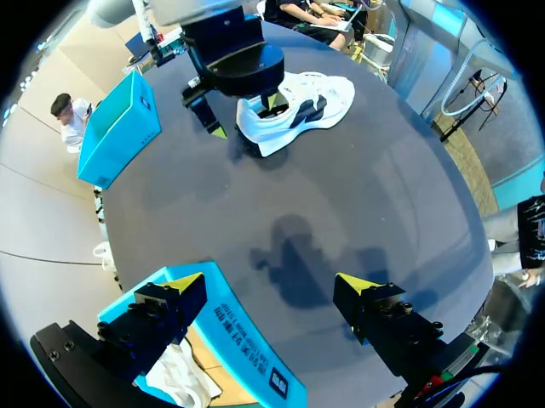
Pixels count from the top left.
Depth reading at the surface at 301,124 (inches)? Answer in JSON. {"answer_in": 12.6}
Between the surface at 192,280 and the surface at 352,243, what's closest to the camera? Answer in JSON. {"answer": "surface at 192,280"}
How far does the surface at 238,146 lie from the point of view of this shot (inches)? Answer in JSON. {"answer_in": 14.7}
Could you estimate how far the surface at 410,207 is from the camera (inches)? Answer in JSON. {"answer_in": 11.4}
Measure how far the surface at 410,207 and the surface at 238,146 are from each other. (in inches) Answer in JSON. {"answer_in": 15.4}
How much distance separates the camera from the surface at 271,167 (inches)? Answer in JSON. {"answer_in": 13.8}
